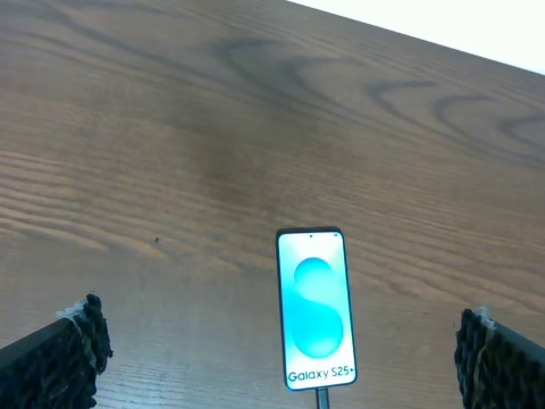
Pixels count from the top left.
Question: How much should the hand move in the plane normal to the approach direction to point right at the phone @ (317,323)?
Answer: 33 millimetres to the right and 205 millimetres down.

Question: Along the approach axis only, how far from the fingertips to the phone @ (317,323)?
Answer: 217 millimetres.

